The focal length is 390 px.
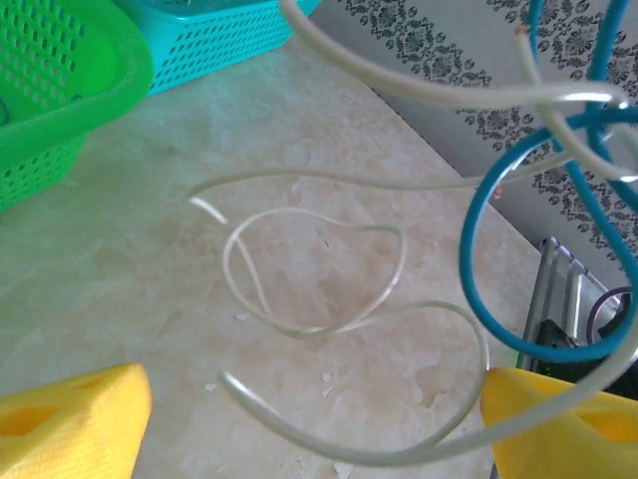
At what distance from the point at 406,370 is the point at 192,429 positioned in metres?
0.17

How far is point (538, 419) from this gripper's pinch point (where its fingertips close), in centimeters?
4.7

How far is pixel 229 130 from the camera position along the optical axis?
374 millimetres

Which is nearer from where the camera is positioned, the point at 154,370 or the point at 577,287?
the point at 154,370

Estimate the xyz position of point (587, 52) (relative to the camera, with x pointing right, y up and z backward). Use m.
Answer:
(0.358, 0.248, -0.505)

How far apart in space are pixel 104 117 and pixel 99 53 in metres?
0.07

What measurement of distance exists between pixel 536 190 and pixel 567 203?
0.153 ft

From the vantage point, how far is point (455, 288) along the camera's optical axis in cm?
40.9

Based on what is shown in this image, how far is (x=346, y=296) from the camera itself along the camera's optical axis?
0.33 m

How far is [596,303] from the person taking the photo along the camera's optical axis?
51.6 cm

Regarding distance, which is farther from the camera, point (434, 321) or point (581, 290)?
point (581, 290)

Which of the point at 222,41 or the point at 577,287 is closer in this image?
the point at 222,41

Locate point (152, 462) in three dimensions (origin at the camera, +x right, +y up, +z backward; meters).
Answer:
(-0.081, -0.111, -0.195)

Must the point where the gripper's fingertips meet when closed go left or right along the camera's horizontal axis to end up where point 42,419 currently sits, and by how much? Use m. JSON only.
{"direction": "left", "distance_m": 0.051}

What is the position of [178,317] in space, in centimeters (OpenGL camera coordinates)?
(-8.4, -4.7, -24.5)

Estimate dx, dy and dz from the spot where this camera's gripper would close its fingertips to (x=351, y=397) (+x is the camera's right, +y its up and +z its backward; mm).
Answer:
(27, -74, -180)

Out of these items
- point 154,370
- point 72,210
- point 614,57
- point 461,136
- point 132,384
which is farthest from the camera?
point 461,136

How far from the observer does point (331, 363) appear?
0.28m

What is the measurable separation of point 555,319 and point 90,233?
0.51 metres

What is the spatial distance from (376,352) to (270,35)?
36.0 centimetres

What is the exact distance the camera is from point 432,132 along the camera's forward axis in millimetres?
654

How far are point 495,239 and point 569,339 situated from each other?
0.15 metres

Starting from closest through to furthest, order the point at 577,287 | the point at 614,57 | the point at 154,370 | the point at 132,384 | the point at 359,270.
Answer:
the point at 132,384 < the point at 154,370 < the point at 359,270 < the point at 614,57 < the point at 577,287

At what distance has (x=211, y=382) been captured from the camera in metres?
0.23

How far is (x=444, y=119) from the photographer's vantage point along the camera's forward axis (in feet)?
2.08

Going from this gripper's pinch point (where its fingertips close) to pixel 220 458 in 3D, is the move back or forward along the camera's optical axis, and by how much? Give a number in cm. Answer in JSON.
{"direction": "forward", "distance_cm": 11.8}

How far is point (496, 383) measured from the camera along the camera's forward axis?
88mm
